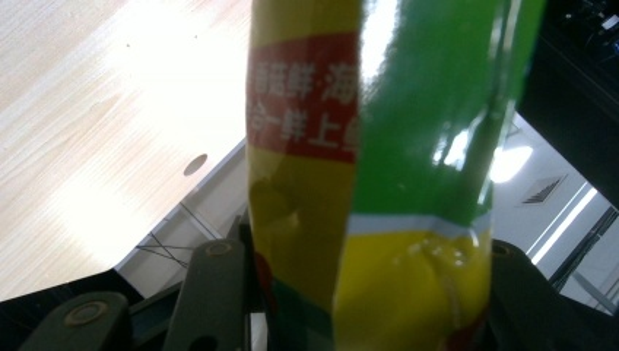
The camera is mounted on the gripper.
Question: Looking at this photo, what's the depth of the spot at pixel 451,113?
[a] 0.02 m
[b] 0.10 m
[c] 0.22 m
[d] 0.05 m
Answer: d

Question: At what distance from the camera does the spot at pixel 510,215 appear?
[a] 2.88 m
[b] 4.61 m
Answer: a

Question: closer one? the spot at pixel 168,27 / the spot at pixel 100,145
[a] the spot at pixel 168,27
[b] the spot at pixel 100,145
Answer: a

